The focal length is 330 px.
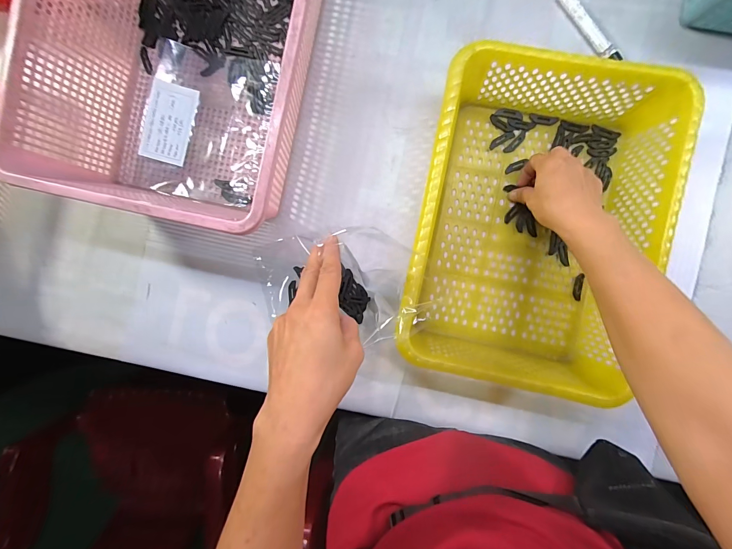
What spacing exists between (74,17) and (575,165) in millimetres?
610

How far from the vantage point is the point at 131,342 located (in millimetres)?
479

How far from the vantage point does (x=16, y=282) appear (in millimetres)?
498

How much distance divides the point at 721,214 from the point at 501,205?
0.268 m

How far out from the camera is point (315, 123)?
459 mm

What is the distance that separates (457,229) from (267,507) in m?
0.360

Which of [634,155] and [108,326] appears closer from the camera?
[634,155]

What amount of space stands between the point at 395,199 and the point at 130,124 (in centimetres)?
40.1

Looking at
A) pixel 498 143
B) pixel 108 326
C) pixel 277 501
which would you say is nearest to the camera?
pixel 277 501

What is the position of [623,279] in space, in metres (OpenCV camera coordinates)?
(0.216, 0.004, 0.278)

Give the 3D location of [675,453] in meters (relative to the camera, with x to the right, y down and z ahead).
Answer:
(0.225, 0.130, 0.241)

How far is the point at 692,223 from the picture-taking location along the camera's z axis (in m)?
0.430

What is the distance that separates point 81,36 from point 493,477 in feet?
2.286

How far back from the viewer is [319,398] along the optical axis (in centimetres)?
21.9

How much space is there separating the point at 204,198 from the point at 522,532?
51.0 centimetres

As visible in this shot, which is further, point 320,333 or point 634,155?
point 634,155

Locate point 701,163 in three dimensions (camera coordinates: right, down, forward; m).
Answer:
(0.432, -0.143, 0.428)

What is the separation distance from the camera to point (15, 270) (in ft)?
1.651

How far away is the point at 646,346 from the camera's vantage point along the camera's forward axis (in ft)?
0.860

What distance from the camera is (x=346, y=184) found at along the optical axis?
45.7 cm

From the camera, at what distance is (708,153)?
1.385 ft

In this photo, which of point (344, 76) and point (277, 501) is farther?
point (344, 76)

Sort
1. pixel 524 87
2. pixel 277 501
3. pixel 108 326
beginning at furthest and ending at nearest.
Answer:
pixel 108 326
pixel 524 87
pixel 277 501
